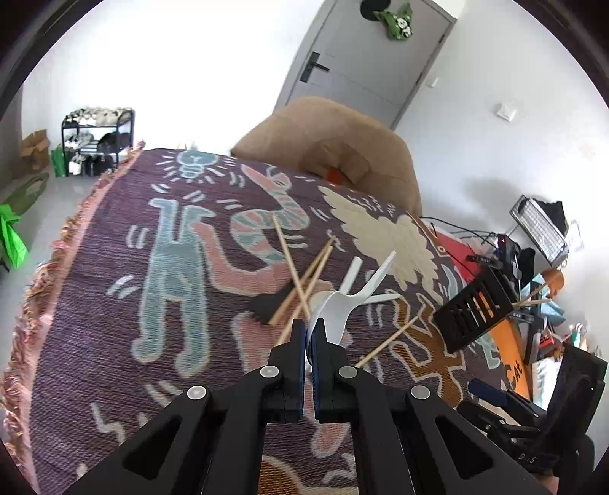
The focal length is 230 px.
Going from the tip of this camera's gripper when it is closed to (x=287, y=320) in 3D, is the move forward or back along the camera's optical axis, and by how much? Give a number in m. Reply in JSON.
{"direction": "forward", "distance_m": 0.094}

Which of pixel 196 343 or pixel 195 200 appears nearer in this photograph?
pixel 196 343

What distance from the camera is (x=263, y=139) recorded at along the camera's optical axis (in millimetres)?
540

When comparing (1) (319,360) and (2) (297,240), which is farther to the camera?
(2) (297,240)

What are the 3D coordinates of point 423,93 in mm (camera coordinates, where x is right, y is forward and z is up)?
(818, 1156, 1192)

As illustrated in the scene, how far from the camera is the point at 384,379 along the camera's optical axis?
220 mm

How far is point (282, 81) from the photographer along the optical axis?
1.153 m

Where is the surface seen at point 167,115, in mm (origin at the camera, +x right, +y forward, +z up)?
(-957, 1161, 1026)

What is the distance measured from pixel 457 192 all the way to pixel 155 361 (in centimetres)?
127.2

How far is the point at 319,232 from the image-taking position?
349mm

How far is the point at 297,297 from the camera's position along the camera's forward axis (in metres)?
0.245

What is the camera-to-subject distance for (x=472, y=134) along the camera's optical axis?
840 millimetres

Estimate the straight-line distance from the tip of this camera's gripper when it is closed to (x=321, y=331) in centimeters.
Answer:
2.1

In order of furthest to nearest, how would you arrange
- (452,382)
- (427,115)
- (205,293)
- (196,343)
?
(427,115) → (452,382) → (205,293) → (196,343)

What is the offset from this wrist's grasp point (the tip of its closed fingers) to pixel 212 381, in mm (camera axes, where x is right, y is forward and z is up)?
(-75, 30, -59)

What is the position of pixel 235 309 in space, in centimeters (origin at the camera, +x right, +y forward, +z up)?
(-6.8, 21.4, -4.2)

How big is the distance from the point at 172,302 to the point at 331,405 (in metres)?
0.182

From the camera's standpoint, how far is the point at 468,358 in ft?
0.949

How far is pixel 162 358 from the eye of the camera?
0.154 meters

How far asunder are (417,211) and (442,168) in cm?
69.0

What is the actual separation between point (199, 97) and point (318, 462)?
1.749 metres

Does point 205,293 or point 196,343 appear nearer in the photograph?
point 196,343

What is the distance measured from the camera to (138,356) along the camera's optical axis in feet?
0.474

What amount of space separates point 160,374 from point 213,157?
39.1 cm

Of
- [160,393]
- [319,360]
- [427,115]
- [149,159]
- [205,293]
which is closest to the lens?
[319,360]

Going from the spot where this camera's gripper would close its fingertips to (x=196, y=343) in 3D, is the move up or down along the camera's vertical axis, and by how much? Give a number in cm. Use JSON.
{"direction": "down", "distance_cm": 3.2}

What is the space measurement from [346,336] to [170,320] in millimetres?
177
